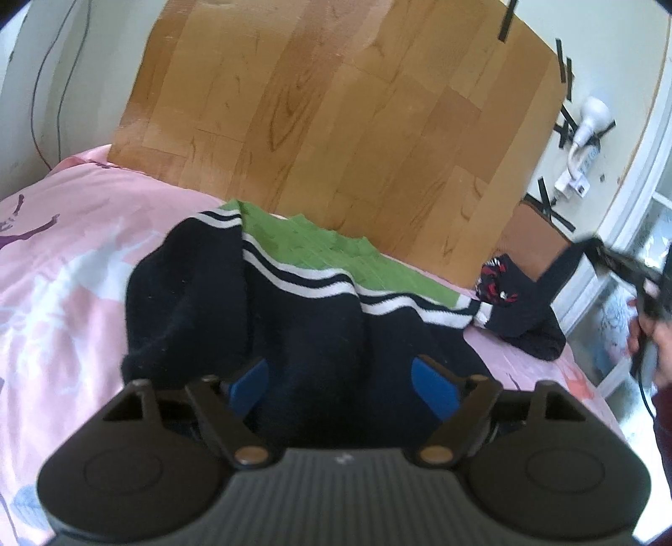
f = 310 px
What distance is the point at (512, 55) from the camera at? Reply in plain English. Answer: The range from the camera to the point at (512, 55) is 382 millimetres.
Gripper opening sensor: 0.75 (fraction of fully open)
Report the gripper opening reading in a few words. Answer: 0.75 of fully open
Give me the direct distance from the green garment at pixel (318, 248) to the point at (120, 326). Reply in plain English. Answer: In the real scene, the green garment at pixel (318, 248) and the point at (120, 326) are separated by 297 millimetres, point to point.
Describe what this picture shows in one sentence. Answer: A black, green and white sweater lies on a pink patterned sheet in front of a wooden panel, with a gripper at the bottom of the view and another one holding a sleeve on the right.
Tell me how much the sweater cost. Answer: I can't tell the sweater's price from this photo.
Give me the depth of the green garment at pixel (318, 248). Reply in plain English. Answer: The distance between the lens and the green garment at pixel (318, 248) is 436 millimetres.
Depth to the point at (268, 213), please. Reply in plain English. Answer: From where the picture was taken, the point at (268, 213) is about 499 millimetres away.
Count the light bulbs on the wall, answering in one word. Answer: One
